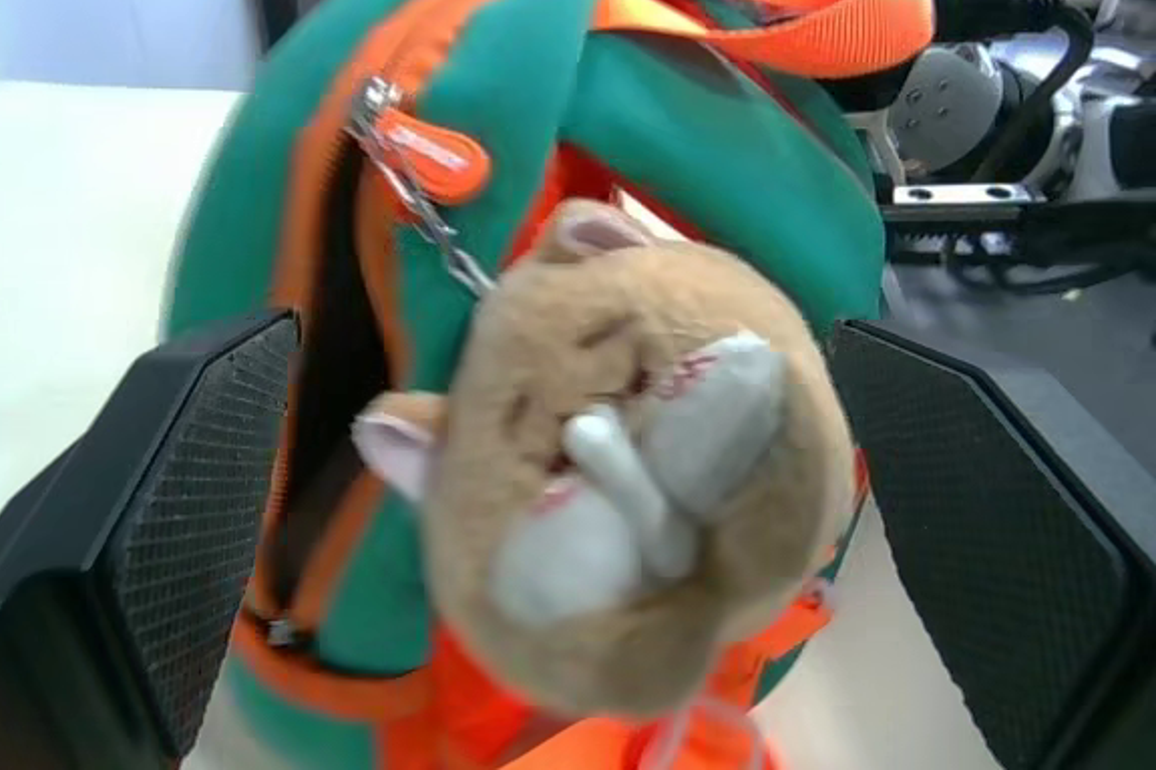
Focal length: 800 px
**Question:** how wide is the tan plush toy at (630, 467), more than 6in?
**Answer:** no

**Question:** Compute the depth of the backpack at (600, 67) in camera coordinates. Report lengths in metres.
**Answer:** 0.169m

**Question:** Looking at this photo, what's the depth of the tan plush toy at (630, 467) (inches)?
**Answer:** 4.2in

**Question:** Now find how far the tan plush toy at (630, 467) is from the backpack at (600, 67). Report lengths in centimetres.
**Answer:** 9.5cm

